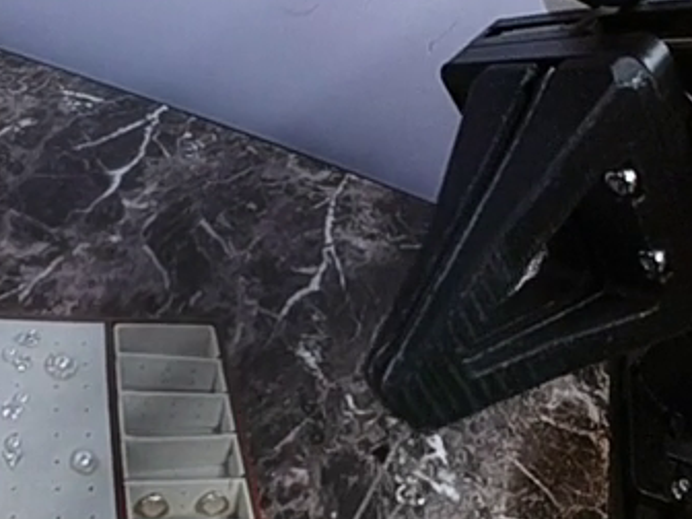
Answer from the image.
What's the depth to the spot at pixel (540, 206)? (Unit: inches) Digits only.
5.2
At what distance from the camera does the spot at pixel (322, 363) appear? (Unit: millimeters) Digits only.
409
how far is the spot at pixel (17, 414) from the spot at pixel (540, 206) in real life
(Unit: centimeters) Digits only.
25.5
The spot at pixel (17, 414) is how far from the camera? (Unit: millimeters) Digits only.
289
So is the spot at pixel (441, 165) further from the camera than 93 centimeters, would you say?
nope
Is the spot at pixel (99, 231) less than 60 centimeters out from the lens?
yep
